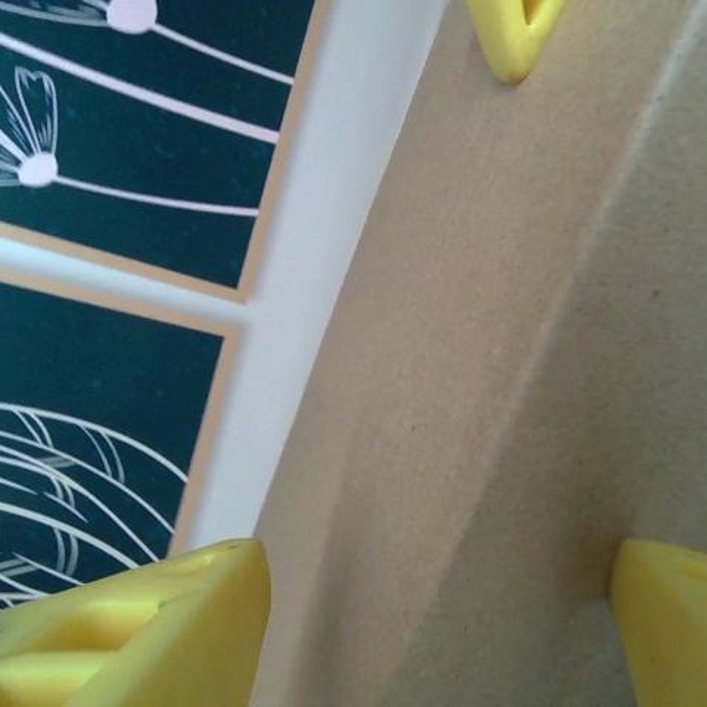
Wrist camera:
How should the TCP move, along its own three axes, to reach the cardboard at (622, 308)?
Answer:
Right 2.5 cm / up 4.2 cm / forward 0.9 cm
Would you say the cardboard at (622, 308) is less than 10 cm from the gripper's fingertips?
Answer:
Yes
